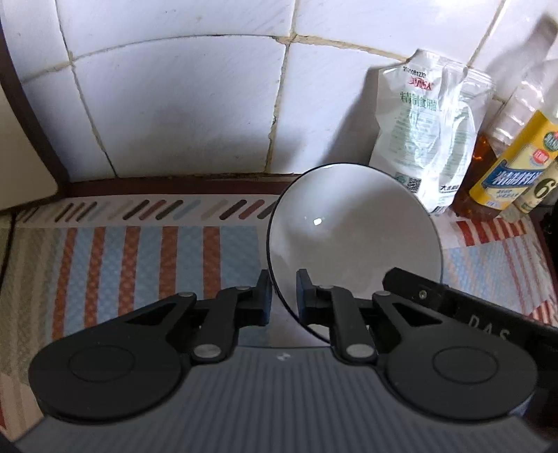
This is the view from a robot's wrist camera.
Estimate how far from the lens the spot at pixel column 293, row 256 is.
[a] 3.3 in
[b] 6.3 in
b
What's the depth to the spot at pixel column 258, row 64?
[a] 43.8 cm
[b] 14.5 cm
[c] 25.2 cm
b
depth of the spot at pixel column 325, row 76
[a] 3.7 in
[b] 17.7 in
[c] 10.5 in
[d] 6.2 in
d
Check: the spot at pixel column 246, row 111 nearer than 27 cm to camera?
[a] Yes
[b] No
a
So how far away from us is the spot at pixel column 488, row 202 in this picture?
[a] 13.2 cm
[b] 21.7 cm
b
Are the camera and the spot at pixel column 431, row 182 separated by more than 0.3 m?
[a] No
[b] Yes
a
